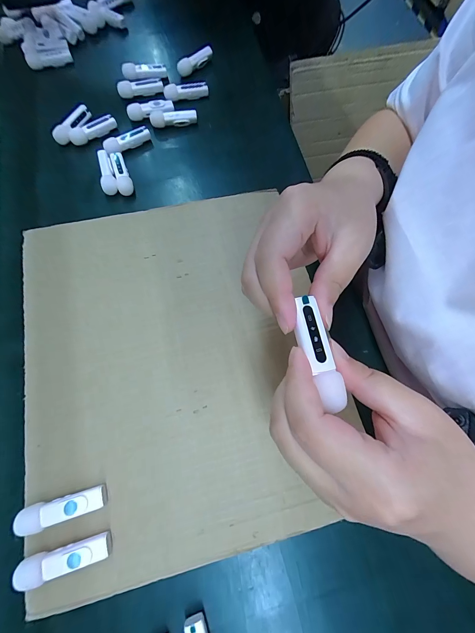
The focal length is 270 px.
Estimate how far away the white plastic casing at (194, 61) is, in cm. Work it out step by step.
Opposite edges: (177, 71), (212, 53)
Real size across the line of sight: about 6.3 cm
Size in pixels = sqrt((212 - 177)^2 + (71 - 53)^2) = 39 px
Distance = focal length * real size / size in pixels = 270 * 6.3 / 39 = 43.6 cm
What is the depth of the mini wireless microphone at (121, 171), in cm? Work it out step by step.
Opposite edges: (116, 152), (128, 196)
Real size across the line of sight: about 6.0 cm
Size in pixels = sqrt((128 - 116)^2 + (196 - 152)^2) = 46 px
Distance = focal length * real size / size in pixels = 270 * 6.0 / 46 = 35.2 cm
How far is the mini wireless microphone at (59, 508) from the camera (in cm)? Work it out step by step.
Opposite edges: (12, 528), (106, 492)
Real size across the line of sight: about 7.9 cm
Size in pixels = sqrt((106 - 12)^2 + (528 - 492)^2) = 101 px
Distance = focal length * real size / size in pixels = 270 * 7.9 / 101 = 21.1 cm
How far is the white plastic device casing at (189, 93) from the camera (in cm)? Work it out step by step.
Opposite edges: (163, 93), (209, 91)
Real size across the line of sight: about 6.8 cm
Size in pixels = sqrt((209 - 163)^2 + (93 - 91)^2) = 46 px
Distance = focal length * real size / size in pixels = 270 * 6.8 / 46 = 39.9 cm
